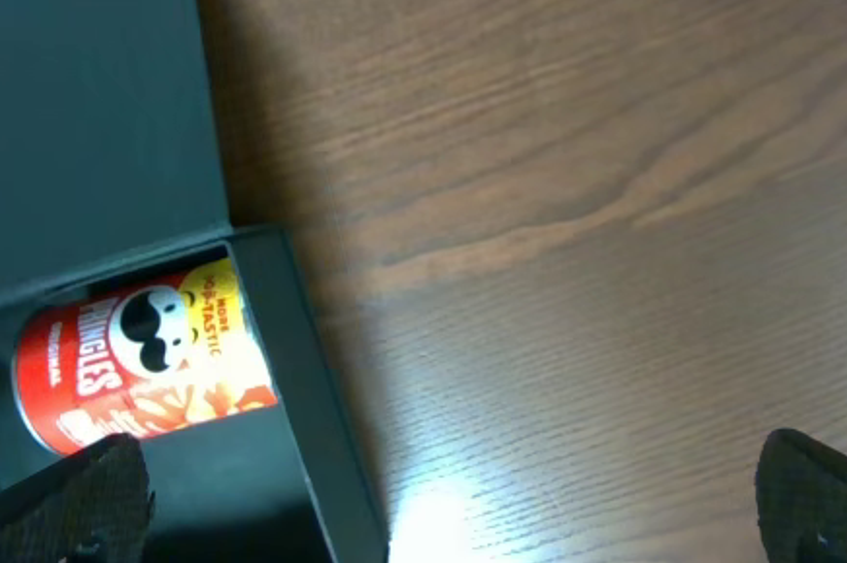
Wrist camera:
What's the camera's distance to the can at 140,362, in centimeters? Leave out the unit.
24.7
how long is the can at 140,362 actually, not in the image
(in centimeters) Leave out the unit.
9.8
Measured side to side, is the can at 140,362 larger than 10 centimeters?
No
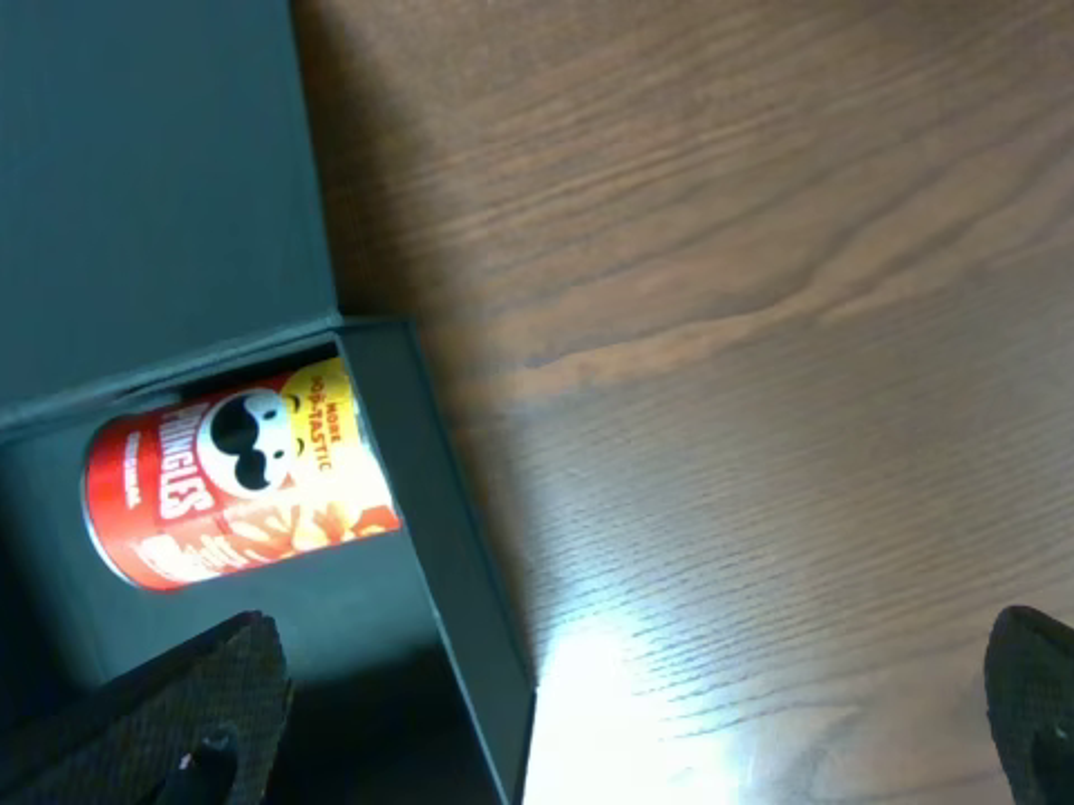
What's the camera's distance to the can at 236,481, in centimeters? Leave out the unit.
23.9
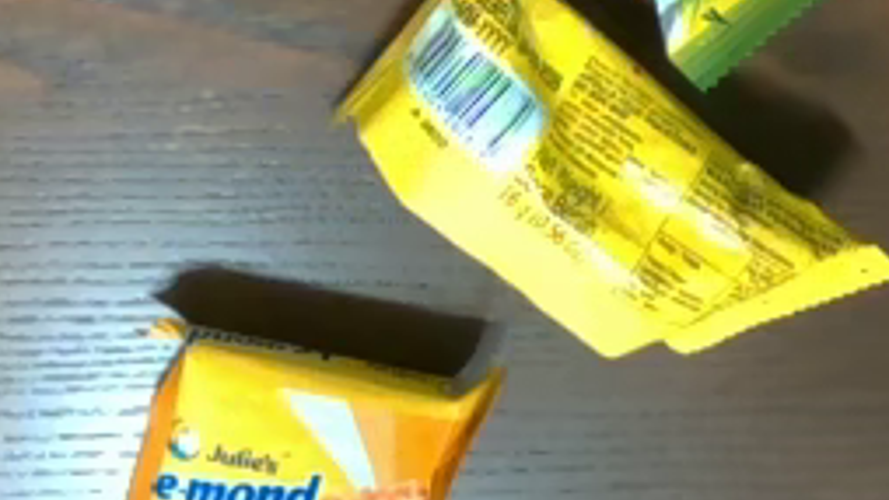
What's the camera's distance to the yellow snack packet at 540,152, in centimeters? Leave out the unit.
21.9
